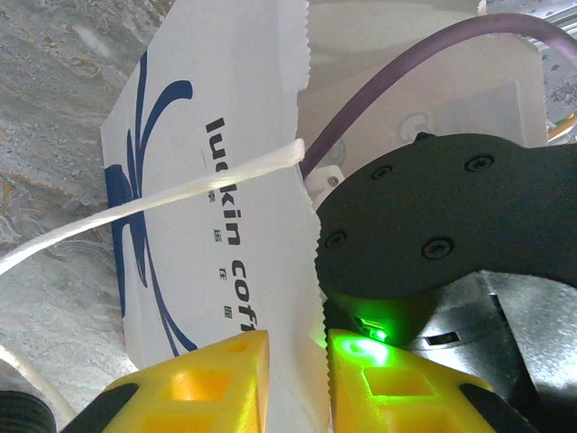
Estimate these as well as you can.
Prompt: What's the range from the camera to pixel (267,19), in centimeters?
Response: about 8.2 cm

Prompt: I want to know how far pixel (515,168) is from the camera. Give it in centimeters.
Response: about 7.2 cm

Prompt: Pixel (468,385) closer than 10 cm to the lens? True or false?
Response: true

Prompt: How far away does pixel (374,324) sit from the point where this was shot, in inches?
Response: about 3.1 in

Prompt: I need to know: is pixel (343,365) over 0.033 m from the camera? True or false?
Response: true

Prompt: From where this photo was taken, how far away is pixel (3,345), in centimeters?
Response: about 26.8 cm

